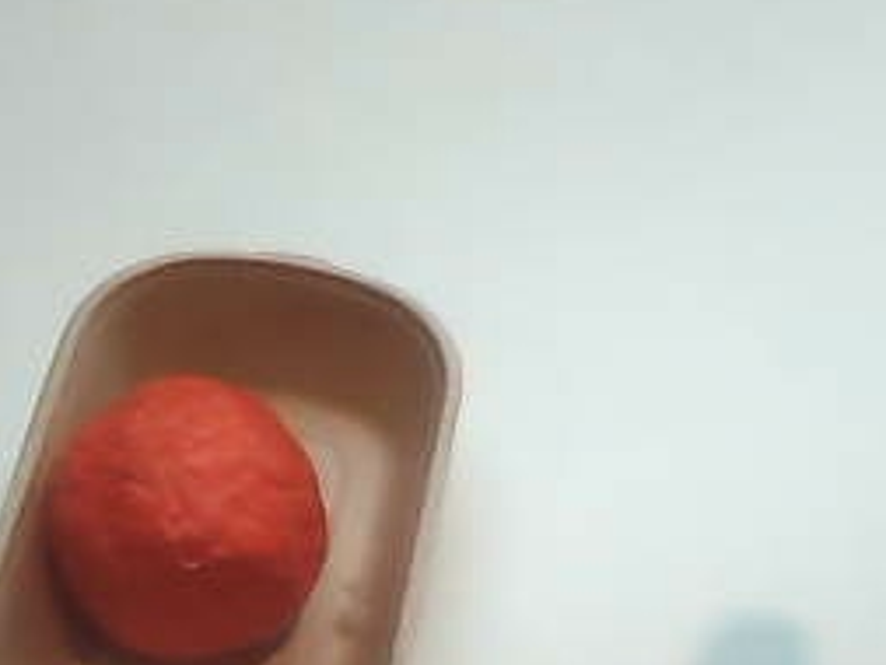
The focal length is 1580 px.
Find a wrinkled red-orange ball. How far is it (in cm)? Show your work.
Location: (187, 495)
Edge pixels: (154, 379), (215, 656)
Size in the image = sqrt((215 - 154)^2 + (656 - 379)^2) = 284 px
True size: about 7.6 cm
Depth = focal length * true size / size in the image = 1580 * 7.6 / 284 = 42.3 cm
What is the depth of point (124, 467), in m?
0.41
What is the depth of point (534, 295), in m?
0.55
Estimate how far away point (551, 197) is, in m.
0.57
